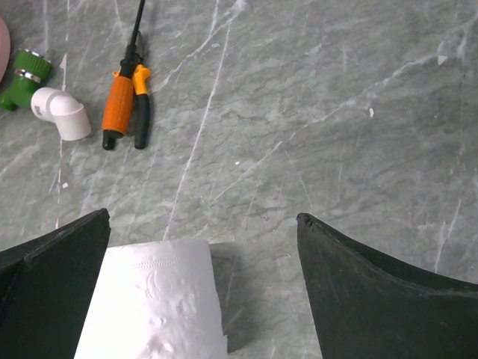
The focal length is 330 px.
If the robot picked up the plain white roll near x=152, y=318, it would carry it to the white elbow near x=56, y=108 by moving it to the left in the frame.
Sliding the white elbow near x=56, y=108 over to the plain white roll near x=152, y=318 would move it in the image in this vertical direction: down.
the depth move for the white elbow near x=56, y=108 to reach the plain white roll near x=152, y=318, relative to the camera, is closer
